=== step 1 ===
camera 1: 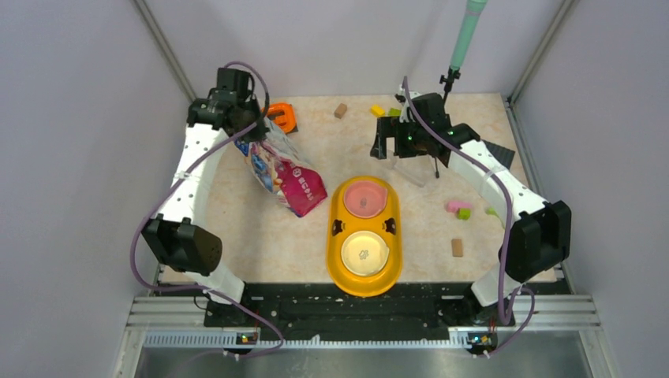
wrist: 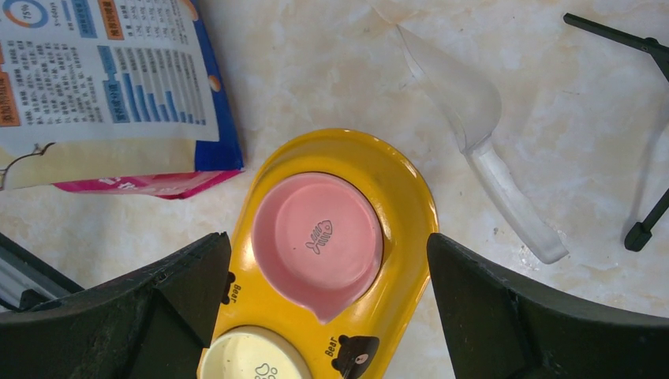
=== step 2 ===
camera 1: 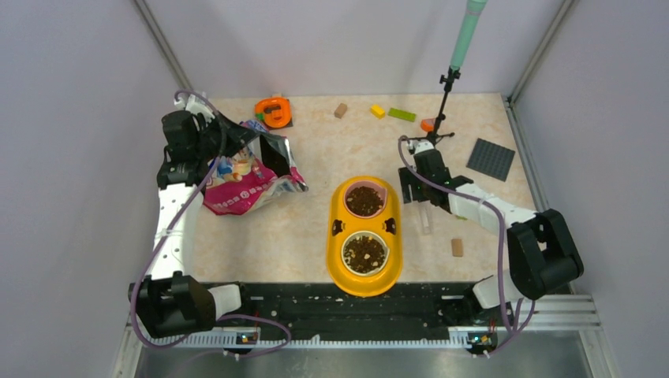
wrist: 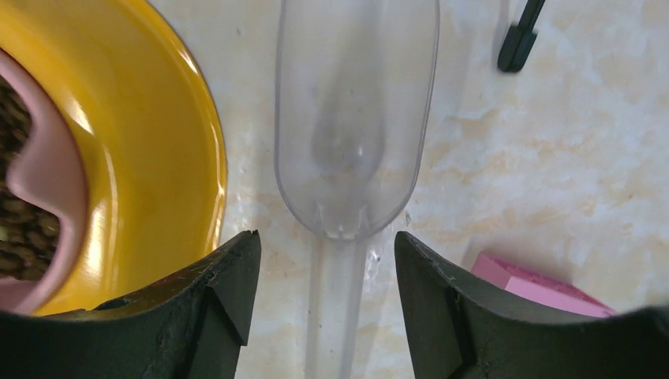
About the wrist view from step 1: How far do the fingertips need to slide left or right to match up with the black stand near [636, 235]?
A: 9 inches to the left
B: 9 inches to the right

B

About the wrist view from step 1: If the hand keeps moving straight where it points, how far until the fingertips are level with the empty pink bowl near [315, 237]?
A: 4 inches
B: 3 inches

A

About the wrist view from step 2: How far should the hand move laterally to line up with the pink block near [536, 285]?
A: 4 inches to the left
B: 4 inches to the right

B

